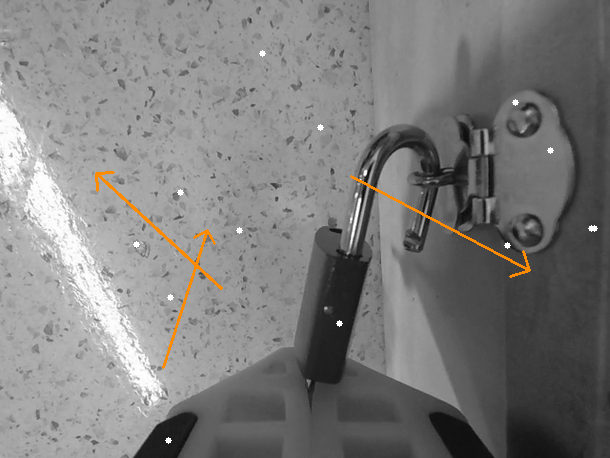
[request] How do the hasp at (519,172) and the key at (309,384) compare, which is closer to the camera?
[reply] hasp
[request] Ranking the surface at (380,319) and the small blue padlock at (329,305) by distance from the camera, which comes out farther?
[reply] surface at (380,319)
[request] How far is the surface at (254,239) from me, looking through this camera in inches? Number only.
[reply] 4.9
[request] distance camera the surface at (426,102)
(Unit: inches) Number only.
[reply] 3.3
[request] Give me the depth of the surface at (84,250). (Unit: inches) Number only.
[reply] 4.6
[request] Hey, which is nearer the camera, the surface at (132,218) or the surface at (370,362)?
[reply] surface at (132,218)
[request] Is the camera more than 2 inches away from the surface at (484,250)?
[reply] Yes.
